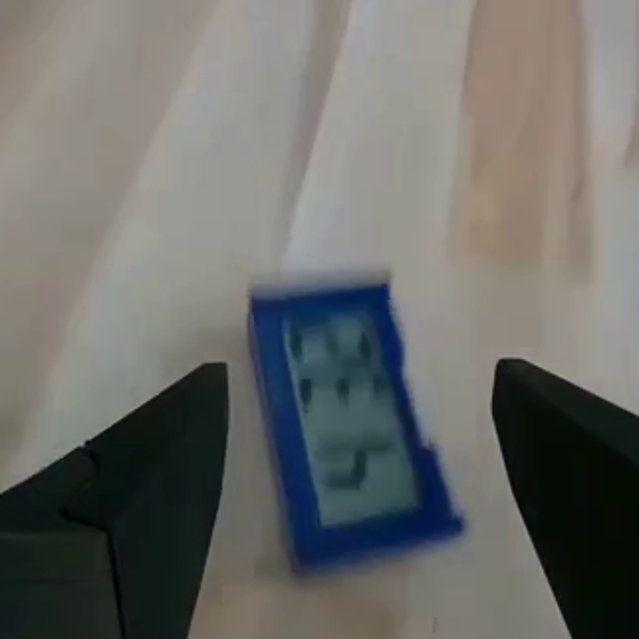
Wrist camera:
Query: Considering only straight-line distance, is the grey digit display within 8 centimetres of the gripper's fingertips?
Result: yes
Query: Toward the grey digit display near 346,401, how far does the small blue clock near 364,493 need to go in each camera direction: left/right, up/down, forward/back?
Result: left by 0.3 centimetres, then up by 1.7 centimetres, then forward by 1.0 centimetres
